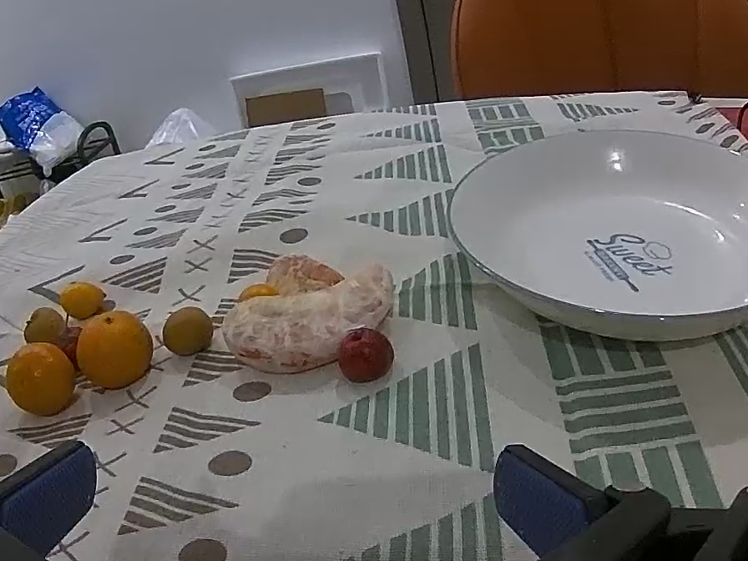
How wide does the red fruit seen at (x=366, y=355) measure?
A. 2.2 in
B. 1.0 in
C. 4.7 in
B
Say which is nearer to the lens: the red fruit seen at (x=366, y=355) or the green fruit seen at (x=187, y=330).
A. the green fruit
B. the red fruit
B
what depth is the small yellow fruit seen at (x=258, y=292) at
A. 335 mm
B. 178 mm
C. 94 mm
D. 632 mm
A
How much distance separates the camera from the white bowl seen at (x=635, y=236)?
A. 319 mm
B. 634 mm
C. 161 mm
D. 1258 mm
A
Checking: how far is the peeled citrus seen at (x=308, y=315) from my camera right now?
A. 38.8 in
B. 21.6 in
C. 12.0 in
C
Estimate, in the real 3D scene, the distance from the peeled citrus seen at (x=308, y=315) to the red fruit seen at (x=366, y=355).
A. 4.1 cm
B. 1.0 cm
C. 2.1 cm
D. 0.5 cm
A
